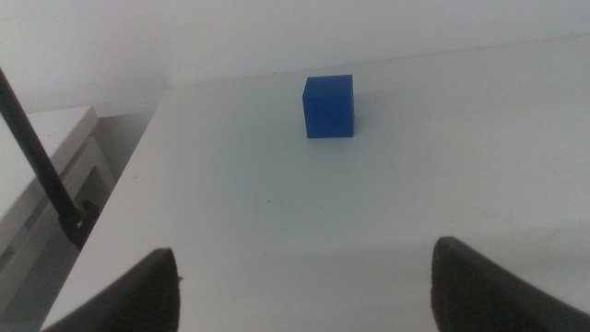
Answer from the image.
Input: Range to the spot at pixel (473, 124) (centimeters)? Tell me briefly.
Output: The distance from the camera to the spot at pixel (473, 124) is 42.4 cm.
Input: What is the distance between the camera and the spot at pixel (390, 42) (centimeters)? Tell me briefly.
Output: The camera is separated from the spot at pixel (390, 42) by 57.9 cm.
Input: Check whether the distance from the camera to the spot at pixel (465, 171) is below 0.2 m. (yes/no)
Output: no
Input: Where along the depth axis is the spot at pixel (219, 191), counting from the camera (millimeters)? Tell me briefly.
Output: From the viewpoint of this photo, the spot at pixel (219, 191) is 386 mm away.
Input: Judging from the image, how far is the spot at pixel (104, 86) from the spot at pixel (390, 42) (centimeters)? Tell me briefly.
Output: Between the spot at pixel (104, 86) and the spot at pixel (390, 42), the distance is 41.6 cm.
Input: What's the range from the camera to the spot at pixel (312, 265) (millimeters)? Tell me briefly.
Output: The range from the camera to the spot at pixel (312, 265) is 298 mm.
